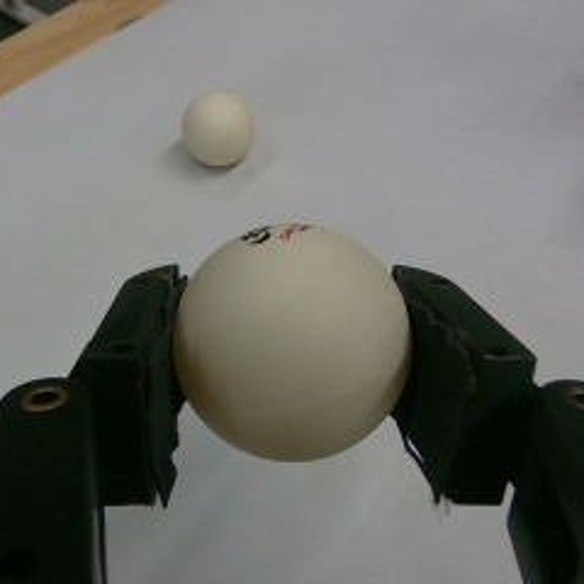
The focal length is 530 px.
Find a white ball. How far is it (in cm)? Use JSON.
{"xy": [290, 344], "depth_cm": 6.8}
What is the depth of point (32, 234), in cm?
27.8
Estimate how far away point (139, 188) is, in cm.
29.6
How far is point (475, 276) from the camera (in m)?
0.255
